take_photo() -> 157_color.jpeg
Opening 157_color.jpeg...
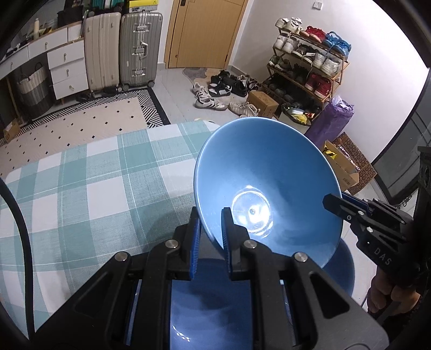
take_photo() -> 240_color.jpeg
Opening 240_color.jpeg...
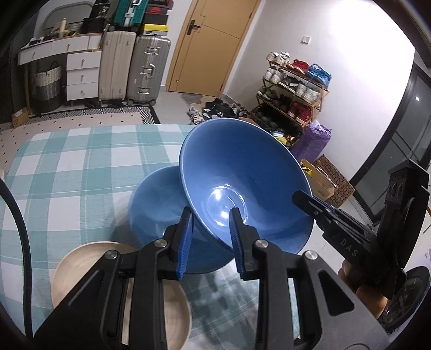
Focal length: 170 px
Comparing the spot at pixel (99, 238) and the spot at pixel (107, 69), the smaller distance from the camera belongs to the spot at pixel (99, 238).
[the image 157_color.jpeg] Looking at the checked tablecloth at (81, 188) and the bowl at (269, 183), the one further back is the checked tablecloth.
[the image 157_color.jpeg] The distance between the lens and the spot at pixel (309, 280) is 5 cm.
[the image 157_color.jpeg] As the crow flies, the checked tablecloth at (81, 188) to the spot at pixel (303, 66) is 195 cm.
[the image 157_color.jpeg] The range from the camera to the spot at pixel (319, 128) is 125 cm.
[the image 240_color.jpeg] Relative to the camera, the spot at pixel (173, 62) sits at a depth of 212 cm.
